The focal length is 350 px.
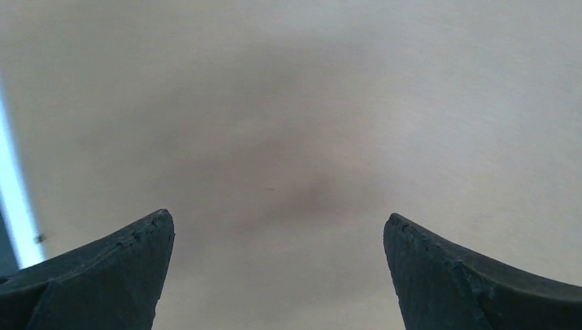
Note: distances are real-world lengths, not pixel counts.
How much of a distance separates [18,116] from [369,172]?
20.4 cm

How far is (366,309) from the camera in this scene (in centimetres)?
23.2

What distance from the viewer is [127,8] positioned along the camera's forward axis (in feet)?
0.597

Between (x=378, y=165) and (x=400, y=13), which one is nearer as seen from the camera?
(x=400, y=13)

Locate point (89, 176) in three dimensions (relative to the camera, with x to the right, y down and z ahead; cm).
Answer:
(-12.1, 0.7, 20.9)

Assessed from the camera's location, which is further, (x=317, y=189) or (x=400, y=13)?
(x=317, y=189)

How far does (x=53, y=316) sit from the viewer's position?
0.070 m

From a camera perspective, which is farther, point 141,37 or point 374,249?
point 374,249

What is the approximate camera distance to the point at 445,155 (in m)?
0.201

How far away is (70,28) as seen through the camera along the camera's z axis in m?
0.185

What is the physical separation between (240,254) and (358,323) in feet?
0.307

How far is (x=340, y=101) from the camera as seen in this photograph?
0.631 feet

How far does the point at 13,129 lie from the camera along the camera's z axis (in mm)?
201

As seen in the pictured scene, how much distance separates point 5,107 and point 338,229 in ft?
0.673

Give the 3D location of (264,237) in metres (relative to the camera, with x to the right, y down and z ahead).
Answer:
(-0.017, 0.045, 0.217)

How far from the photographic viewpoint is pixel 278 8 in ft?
0.591

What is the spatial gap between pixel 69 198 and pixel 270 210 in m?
0.124

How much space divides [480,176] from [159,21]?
19.7cm

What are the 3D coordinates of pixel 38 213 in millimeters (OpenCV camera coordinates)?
(-159, 30, 216)

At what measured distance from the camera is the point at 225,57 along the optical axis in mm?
187

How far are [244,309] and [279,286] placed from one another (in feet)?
0.100
